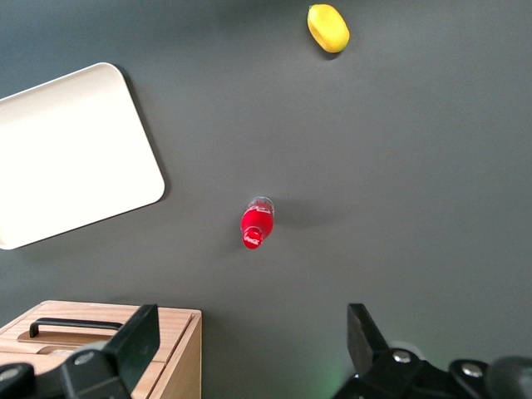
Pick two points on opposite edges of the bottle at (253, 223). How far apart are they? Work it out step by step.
Physical size ≈ 5.3 cm
Edge pixels: (240, 223), (273, 223)
Size in pixels = 273 - 240 = 33 px
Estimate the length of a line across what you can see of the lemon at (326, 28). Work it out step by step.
Physical size ≈ 5.7 cm
Edge pixels: (312, 37), (342, 18)
Size in pixels = sqrt((342 - 312)^2 + (37 - 18)^2) = 36 px
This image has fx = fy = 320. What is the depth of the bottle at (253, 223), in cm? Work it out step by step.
Depth = focal length * physical size / size in pixels = 320 * 5.3 / 33 = 51.4 cm
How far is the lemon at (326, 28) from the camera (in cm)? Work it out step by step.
Depth = focal length * physical size / size in pixels = 320 * 5.7 / 36 = 50.7 cm
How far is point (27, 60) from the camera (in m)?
0.578
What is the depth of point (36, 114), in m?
0.594
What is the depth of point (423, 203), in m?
0.611
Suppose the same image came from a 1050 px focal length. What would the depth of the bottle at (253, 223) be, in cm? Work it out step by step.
Depth = focal length * physical size / size in pixels = 1050 * 5.3 / 33 = 168.6 cm
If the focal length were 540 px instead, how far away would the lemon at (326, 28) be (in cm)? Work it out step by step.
Depth = focal length * physical size / size in pixels = 540 * 5.7 / 36 = 85.5 cm
